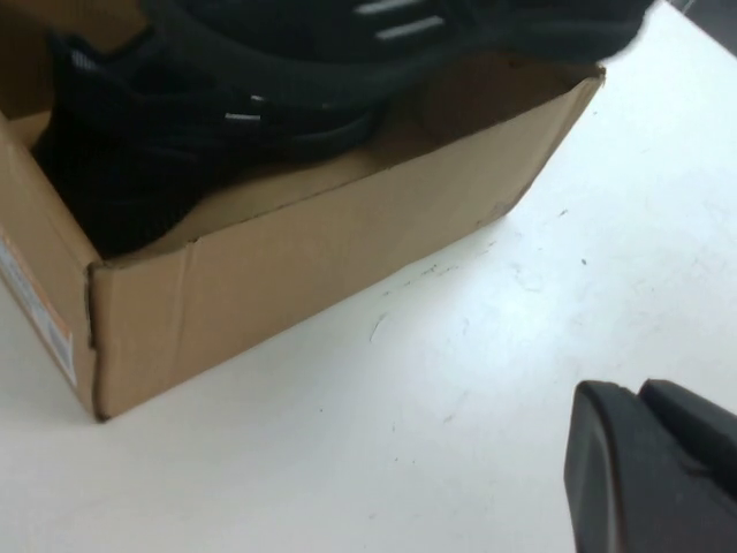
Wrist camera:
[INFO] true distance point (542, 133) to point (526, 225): 110 mm
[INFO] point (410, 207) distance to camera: 358 mm
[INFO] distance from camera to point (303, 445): 354 mm
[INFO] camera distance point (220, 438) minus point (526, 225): -151 mm
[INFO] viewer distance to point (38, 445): 322 mm
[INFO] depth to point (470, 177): 380 mm
